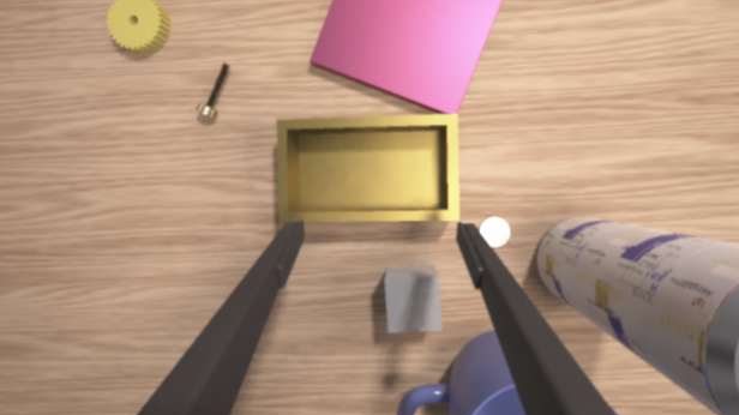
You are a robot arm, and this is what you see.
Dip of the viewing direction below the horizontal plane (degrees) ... 83
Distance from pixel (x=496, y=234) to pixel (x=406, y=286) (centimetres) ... 6.8
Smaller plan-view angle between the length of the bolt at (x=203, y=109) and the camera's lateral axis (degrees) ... 66
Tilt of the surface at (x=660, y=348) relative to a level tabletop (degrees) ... 90
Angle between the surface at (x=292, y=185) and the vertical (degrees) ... 2
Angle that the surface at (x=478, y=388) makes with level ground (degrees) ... 89
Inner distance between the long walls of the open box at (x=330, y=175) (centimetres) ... 4.8
